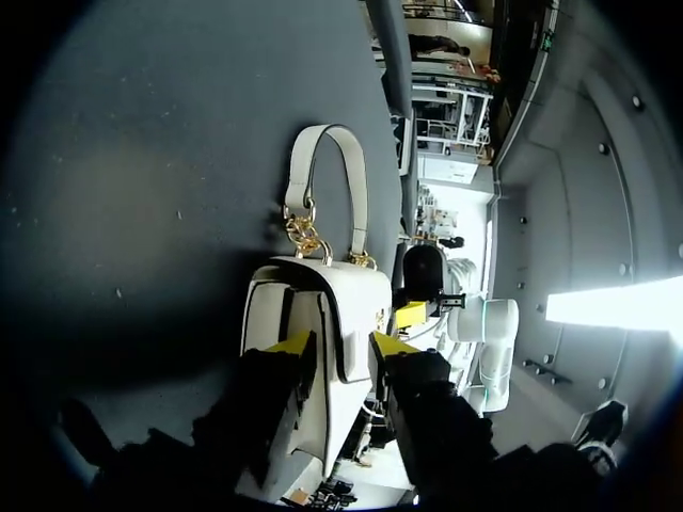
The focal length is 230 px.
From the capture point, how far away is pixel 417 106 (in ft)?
9.129

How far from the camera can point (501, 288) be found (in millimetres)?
4218

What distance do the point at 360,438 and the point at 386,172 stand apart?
232.1 cm

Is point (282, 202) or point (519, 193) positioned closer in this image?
point (282, 202)

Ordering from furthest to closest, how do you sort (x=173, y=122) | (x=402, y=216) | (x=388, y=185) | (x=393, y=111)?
(x=402, y=216) → (x=393, y=111) → (x=388, y=185) → (x=173, y=122)

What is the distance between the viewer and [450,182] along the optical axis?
177.84 inches

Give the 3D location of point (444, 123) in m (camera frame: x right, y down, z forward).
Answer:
(1.825, -2.302, 3.222)

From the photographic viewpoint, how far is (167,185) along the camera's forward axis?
6.1 cm

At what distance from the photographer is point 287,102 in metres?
0.116

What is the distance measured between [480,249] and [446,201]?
57.75 inches

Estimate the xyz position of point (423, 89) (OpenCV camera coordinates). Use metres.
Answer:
(1.085, -2.180, 2.274)

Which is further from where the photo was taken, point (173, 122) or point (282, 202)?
point (282, 202)

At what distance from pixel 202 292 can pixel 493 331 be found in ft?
1.635

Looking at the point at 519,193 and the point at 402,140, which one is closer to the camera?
the point at 402,140

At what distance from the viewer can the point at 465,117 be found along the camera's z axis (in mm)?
2770

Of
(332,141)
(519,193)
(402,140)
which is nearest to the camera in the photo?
(332,141)

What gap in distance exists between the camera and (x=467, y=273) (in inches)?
16.53

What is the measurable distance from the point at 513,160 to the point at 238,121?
5558mm

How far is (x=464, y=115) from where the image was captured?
8.858ft

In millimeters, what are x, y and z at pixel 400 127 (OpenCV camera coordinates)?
(457, -970, 1511)

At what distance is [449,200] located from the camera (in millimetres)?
5017

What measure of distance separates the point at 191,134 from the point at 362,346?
0.134m

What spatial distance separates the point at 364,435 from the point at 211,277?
2.383 metres
